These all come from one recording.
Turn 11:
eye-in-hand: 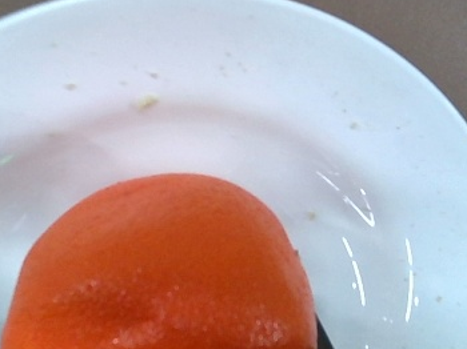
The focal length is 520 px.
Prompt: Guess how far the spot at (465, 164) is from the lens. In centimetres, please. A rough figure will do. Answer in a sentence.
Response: The distance from the camera to the spot at (465, 164) is 16 cm.

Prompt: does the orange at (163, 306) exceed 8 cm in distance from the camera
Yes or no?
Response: Yes

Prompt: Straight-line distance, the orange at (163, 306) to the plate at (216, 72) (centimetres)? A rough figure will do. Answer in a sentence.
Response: The segment joining the orange at (163, 306) and the plate at (216, 72) has a length of 7 cm.

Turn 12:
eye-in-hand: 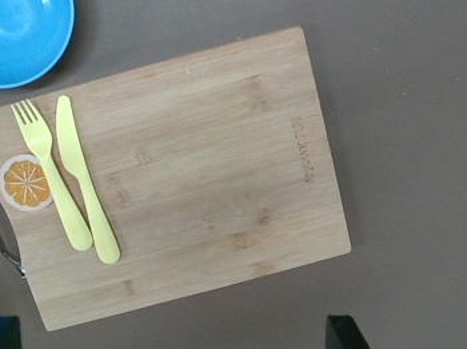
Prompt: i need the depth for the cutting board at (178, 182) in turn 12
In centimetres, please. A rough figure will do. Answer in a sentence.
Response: The depth of the cutting board at (178, 182) in turn 12 is 51 cm.

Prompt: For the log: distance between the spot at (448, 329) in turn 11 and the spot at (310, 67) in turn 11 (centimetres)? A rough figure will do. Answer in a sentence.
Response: The vector from the spot at (448, 329) in turn 11 to the spot at (310, 67) in turn 11 has a length of 10 cm.

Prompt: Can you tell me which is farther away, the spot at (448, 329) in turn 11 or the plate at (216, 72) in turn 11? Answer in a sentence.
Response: Given the spot at (448, 329) in turn 11 and the plate at (216, 72) in turn 11, the farther one from the lens is the spot at (448, 329) in turn 11.

